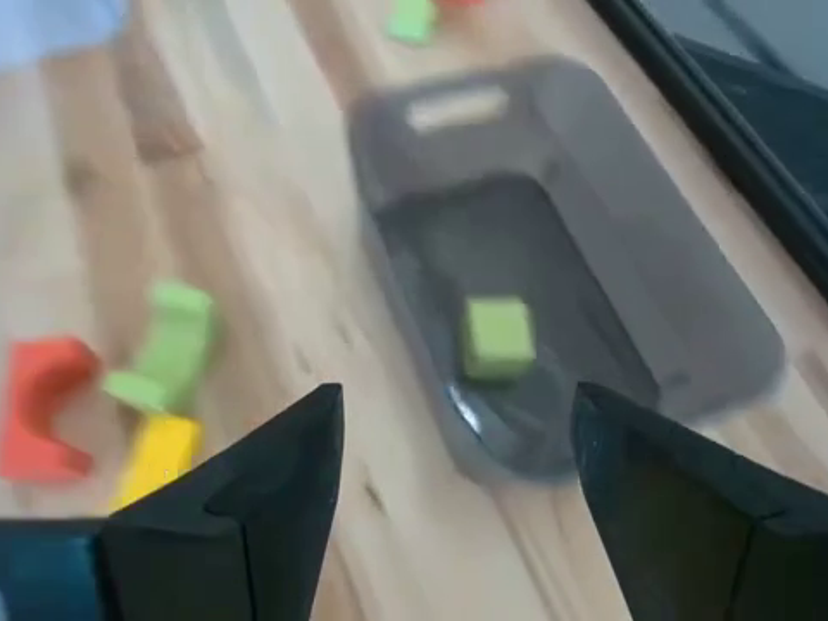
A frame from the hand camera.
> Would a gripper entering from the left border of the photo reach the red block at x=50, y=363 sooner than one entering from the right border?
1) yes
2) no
1
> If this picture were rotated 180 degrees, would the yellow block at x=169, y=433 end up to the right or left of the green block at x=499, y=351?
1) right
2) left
1
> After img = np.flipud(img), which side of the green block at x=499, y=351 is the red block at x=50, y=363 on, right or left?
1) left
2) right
1
